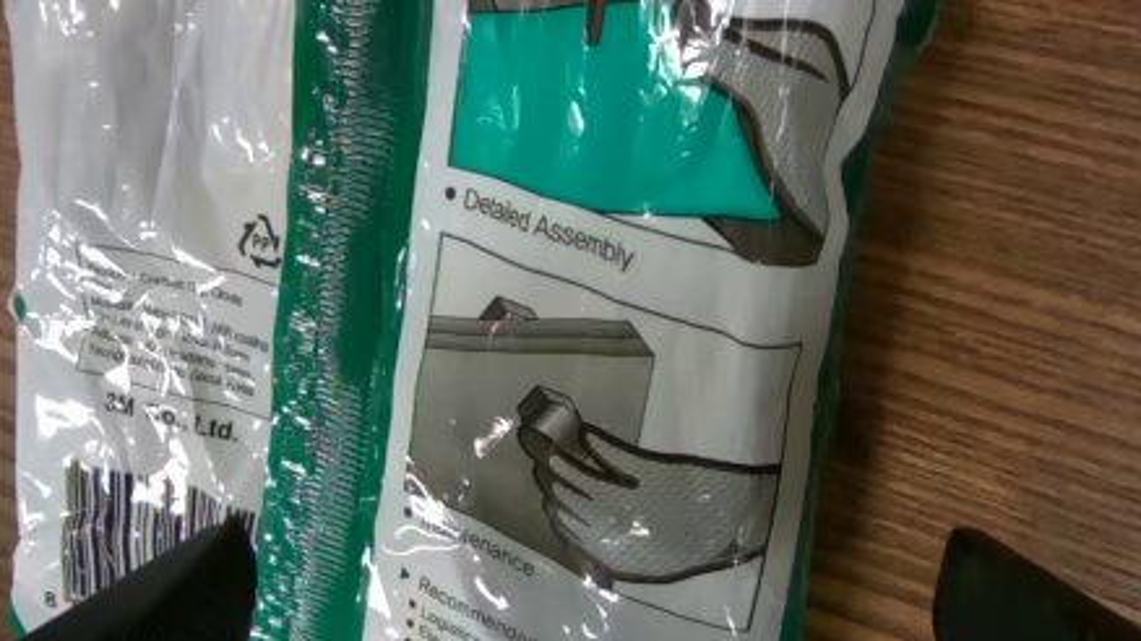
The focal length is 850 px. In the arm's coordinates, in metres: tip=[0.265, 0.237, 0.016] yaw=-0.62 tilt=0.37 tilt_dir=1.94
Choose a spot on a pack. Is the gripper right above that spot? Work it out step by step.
Pack: at (464, 50)
Where the gripper would land: (617, 524)
Gap right in the image ~ -0.021 m
Gap up in the image ~ 0.057 m
Image right, in the arm's axes = (cos(yaw), sin(yaw)) = (cos(-0.62), sin(-0.62)) = (0.814, -0.581)
Image up, in the arm's axes = (-sin(yaw), cos(yaw)) = (0.581, 0.814)
Move = gap right * image right + gap up * image up = -0.021 * (0.814, -0.581) + 0.057 * (0.581, 0.814) = (0.016, 0.059) m
Goal = tip + move = (0.265, 0.237) + (0.016, 0.059) = (0.281, 0.296) m
Length of the move = sqrt(0.016**2 + 0.059**2) = 0.061 m
Lined up (within 0.02 m)? 0.061 >= 0.02, so no
